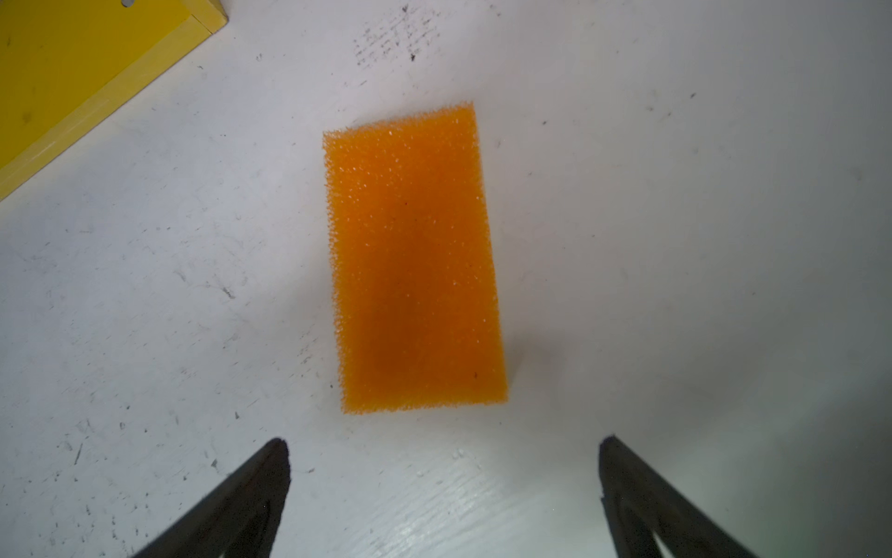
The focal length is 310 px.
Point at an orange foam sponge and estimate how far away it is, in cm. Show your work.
Pixel: (413, 256)
Endpoints: (394, 120), (426, 407)
Span in pixels = sqrt((426 - 394)^2 + (407 - 120)^2) = 289 px
Real span ≈ 11.3 cm
Depth = focal length * real span / span in pixels = 310 * 11.3 / 289 = 12.1 cm
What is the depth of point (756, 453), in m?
0.12
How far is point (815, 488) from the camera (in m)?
0.12
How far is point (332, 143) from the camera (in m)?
0.14
